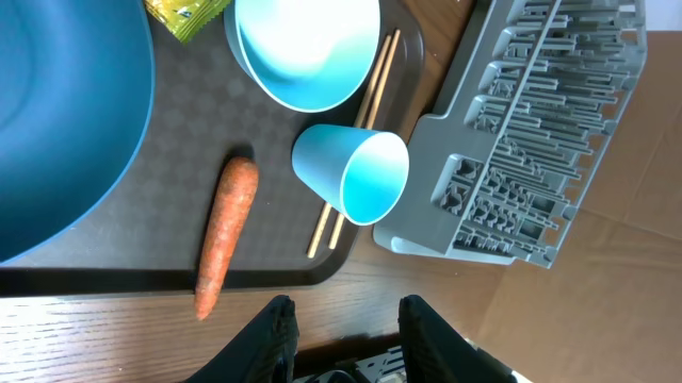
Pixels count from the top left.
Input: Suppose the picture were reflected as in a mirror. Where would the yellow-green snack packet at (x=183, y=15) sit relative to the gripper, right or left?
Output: Right
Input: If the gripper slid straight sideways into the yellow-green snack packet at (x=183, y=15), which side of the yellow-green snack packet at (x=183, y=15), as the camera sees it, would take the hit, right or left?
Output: Right
